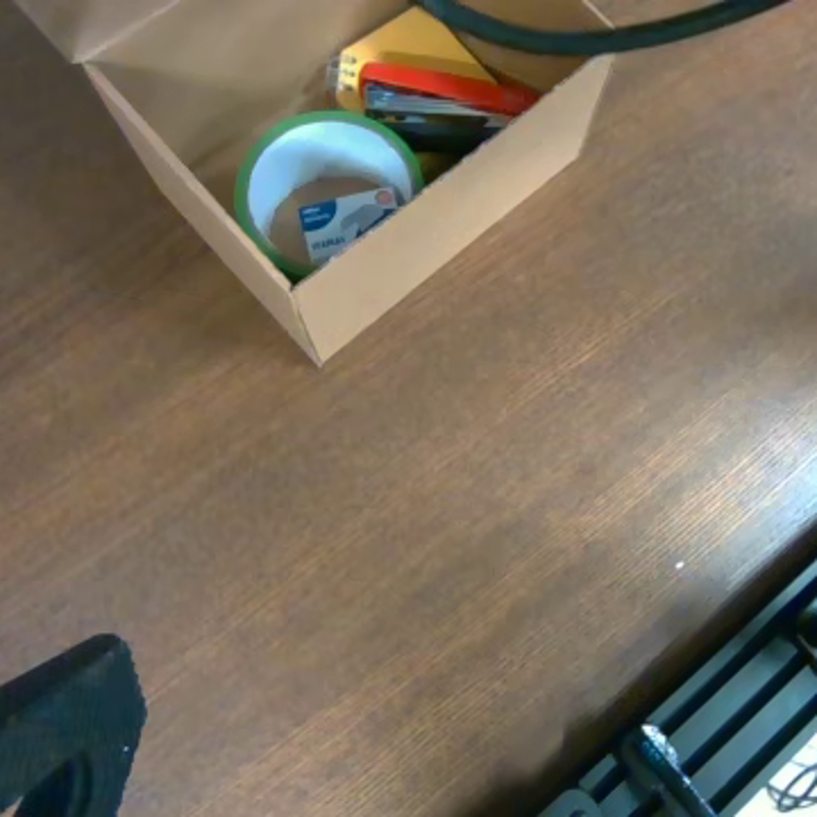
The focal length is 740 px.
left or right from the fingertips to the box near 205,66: left
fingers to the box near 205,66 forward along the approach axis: 31.3 centimetres
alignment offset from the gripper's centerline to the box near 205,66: left: 14.4 centimetres / up: 6.6 centimetres
